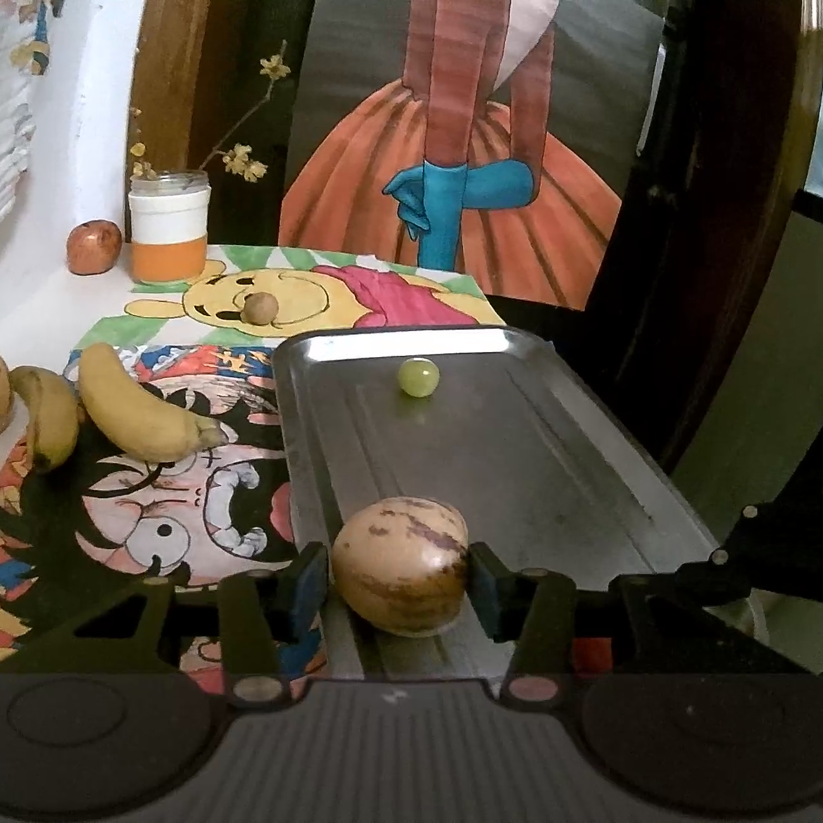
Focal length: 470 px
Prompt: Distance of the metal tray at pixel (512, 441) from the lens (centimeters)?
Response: Estimated at 27.7 centimeters.

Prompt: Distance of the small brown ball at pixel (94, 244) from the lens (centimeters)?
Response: Estimated at 38.7 centimeters.

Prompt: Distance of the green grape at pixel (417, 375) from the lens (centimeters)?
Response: Estimated at 28.9 centimeters.

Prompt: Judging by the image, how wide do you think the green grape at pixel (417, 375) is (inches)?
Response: I'd estimate 1.0 inches.

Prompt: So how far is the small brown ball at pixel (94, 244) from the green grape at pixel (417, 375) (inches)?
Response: 15.0 inches

